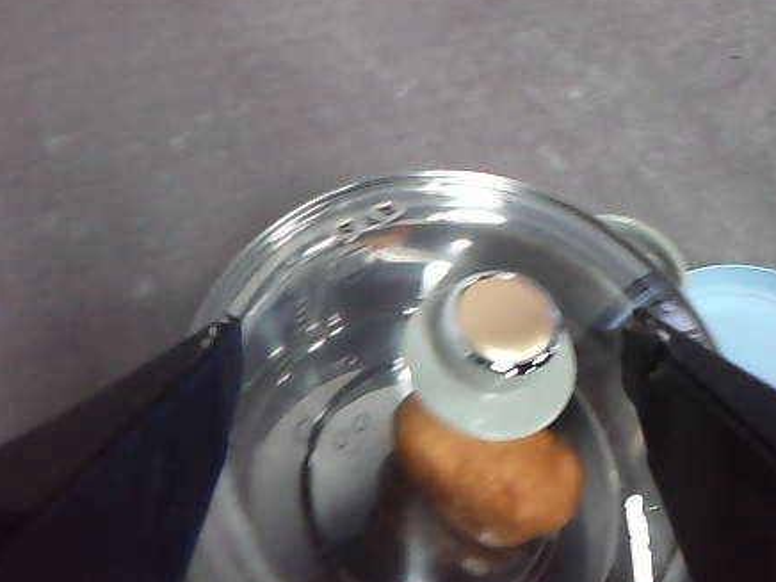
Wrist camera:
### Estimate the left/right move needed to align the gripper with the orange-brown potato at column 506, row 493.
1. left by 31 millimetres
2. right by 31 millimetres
2.

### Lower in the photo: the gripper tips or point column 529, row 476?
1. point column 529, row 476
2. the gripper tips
1.

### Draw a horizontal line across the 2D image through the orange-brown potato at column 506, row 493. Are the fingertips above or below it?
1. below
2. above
2.

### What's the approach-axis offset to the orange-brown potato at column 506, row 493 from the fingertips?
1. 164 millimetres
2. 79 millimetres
1.

